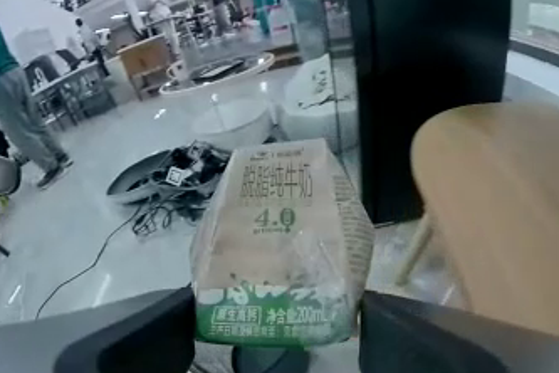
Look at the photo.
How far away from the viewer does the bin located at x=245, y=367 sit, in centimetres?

51.9 centimetres

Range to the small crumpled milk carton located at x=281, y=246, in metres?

0.095 metres

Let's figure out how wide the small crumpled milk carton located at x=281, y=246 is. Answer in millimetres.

73 millimetres

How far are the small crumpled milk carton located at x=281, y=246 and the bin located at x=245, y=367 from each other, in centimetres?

60.9 centimetres

